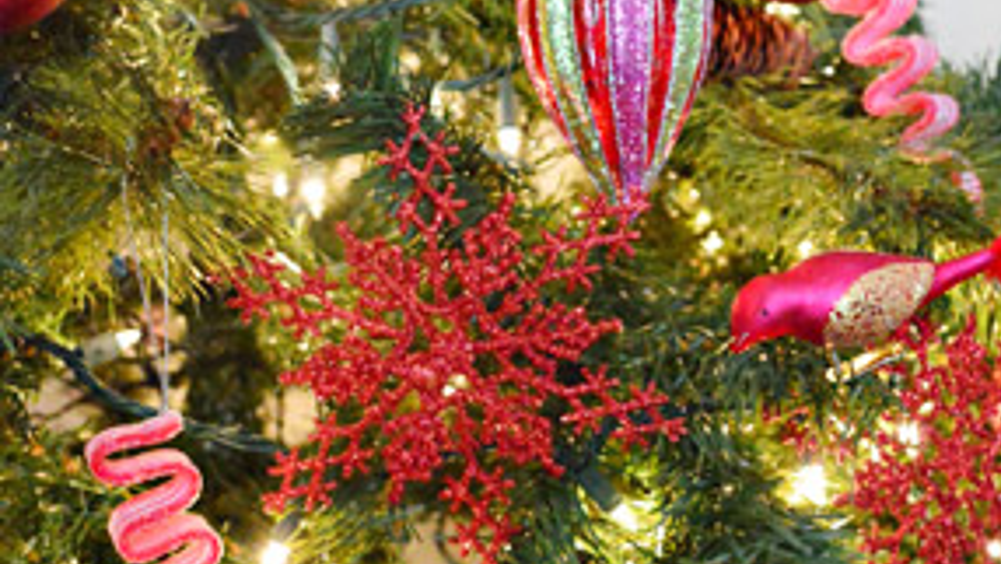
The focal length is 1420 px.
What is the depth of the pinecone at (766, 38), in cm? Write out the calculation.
Edges: (709, 52), (813, 52)
Real size ~ 4.6 cm
Size in pixels = 813 - 709 = 104 px
Distance = focal length * real size / size in pixels = 1420 * 4.6 / 104 = 62.8 cm
